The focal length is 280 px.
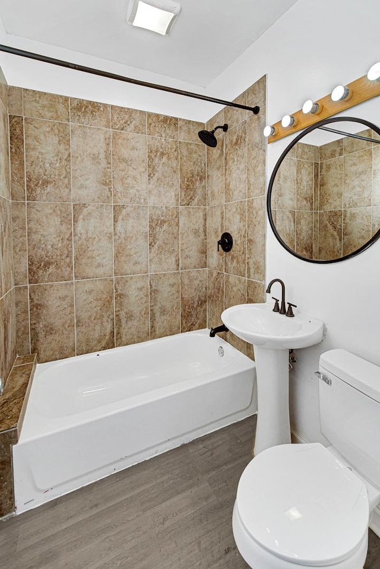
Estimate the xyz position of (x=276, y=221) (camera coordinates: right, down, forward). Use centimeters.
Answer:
(58, -42, 187)

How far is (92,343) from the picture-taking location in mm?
2396

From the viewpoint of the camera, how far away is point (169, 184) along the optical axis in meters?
2.54

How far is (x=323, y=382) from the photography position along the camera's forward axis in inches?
52.2

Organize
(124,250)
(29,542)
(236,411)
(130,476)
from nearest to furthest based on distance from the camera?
(29,542) → (130,476) → (236,411) → (124,250)

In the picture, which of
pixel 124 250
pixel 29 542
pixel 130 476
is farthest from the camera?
pixel 124 250

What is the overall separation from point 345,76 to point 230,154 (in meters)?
1.04

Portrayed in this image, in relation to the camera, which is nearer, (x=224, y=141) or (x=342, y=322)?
(x=342, y=322)

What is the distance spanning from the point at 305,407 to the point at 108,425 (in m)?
1.21

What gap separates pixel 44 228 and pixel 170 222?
103 centimetres

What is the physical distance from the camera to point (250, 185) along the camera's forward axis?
2.12m

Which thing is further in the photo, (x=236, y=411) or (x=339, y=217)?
(x=236, y=411)

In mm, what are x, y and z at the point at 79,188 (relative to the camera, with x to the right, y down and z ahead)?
(-861, -754, 2215)

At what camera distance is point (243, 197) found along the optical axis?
2.20 meters

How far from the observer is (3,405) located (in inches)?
61.2

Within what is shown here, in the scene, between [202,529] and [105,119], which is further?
[105,119]

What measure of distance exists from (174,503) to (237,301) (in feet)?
4.67

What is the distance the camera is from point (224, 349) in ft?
7.96

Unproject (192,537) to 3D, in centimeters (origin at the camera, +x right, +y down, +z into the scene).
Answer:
(1, 116, 130)

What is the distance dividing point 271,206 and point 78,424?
69.2 inches

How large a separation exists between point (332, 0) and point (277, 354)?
6.08 feet

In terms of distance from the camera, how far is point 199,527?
134 cm

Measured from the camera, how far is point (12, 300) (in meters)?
2.04
